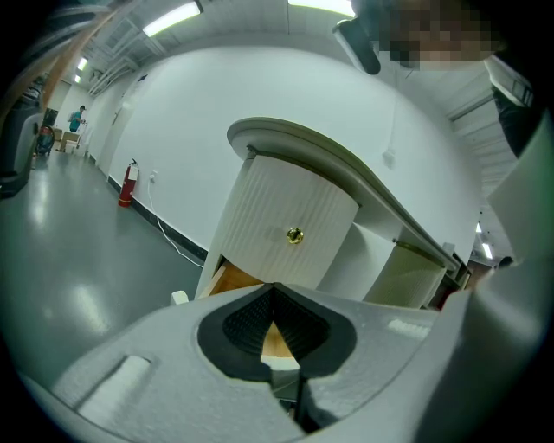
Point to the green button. I don't see any green button in this image.
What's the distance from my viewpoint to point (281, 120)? About 18.3 cm
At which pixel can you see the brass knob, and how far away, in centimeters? (295, 234), 23.4 cm
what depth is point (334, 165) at About 20.5 cm
